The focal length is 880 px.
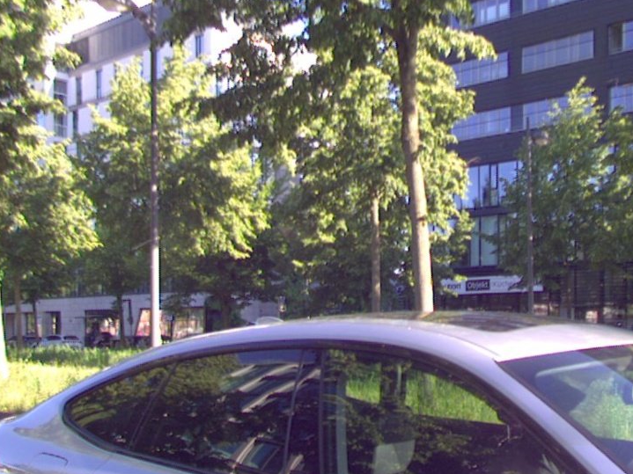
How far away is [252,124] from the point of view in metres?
12.0

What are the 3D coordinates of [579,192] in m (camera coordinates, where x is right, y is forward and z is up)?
(9.95, 33.02, 1.63)

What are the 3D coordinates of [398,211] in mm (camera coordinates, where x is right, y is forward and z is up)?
(2601, 27756, 759)

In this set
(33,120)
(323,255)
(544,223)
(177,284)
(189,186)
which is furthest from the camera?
(177,284)

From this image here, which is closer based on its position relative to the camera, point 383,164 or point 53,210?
point 383,164

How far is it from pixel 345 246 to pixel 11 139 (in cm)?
2260

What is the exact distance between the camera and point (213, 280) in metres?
44.3

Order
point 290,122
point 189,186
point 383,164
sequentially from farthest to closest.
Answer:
point 189,186 > point 383,164 > point 290,122

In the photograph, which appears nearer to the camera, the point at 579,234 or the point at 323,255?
the point at 579,234

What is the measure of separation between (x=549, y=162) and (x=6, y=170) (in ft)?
72.9

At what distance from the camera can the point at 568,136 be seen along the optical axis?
33.6m

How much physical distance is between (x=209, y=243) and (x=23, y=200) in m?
9.67

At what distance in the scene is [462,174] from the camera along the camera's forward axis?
89.5 ft

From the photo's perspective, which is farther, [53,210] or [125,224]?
[53,210]

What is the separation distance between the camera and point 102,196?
32.6 m

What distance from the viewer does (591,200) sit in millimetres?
33155

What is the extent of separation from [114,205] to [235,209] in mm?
4289

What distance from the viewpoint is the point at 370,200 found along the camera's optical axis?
1017 inches

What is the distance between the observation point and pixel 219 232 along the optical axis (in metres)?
33.6

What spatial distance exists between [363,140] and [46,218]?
1912 cm

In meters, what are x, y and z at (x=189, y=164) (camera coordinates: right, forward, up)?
(-4.22, 30.00, 2.32)

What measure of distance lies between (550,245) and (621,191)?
189 inches

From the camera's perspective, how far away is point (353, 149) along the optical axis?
25374 mm
